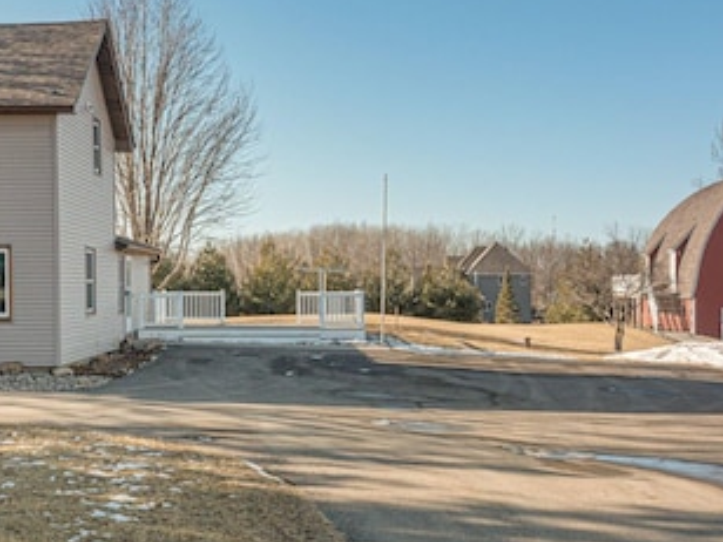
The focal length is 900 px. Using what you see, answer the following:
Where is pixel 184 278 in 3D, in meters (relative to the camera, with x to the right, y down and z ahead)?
(-7.18, 0.30, 35.83)

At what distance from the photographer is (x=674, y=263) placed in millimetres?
40318

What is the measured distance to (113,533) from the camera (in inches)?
233

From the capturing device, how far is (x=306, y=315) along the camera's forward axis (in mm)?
27215

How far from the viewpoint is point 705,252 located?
3577 centimetres

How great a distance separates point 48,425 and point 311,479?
13.6ft

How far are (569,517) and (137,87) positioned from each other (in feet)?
96.0

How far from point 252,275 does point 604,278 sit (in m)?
16.1

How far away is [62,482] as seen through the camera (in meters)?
7.37

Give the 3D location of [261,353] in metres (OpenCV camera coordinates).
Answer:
(-2.51, 2.06, 22.22)

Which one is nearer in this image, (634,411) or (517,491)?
(517,491)

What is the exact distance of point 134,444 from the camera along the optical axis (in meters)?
9.52

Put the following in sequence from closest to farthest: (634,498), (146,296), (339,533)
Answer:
(339,533), (634,498), (146,296)

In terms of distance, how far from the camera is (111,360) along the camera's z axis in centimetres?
1928

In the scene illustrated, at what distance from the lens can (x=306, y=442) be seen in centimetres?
1051

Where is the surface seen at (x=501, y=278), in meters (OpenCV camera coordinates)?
(9.28, 0.51, 60.66)

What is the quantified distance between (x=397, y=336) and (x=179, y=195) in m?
10.8

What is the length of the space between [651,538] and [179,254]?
97.6ft

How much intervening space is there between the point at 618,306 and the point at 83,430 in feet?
99.3

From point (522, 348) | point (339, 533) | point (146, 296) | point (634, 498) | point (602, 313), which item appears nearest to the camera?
point (339, 533)

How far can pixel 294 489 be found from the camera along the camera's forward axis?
7.90 m

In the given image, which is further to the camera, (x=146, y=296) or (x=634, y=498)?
(x=146, y=296)

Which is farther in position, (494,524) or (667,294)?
(667,294)
